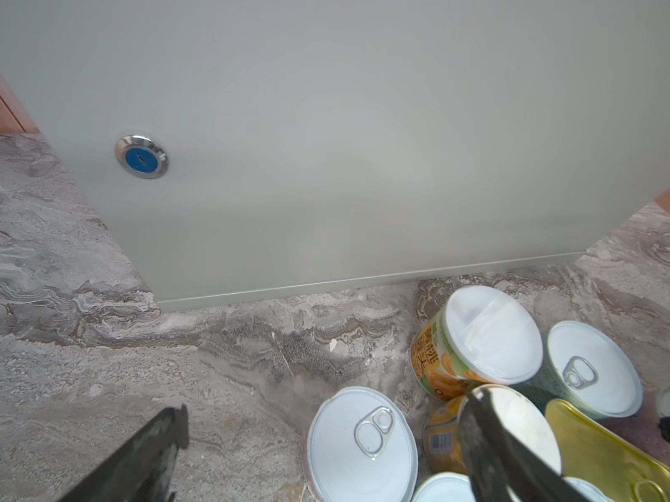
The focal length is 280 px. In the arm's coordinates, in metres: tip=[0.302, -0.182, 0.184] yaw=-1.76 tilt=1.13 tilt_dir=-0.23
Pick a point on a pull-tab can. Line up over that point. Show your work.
Pull-tab can: at (361, 444)
Going straight down, the gripper lands at: (295, 464)
Offset right in the image ≈ 0.043 m
Offset up in the image ≈ 0.006 m
Image right, in the arm's axes = (cos(yaw), sin(yaw)) = (cos(-1.76), sin(-1.76)) = (-0.188, -0.982)
Image up, in the arm's axes = (-sin(yaw), cos(yaw)) = (0.982, -0.188)
Move = offset right * image right + offset up * image up = 0.043 * (-0.188, -0.982) + 0.006 * (0.982, -0.188) = (-0.002, -0.043) m
Target = tip + move = (0.302, -0.182) + (-0.002, -0.043) = (0.300, -0.225) m
Distance to move = sqrt((-0.002)^2 + (-0.043)^2) = 0.043 m
Lined up before the move (within 0.02 m)? 0.043 >= 0.02, so no
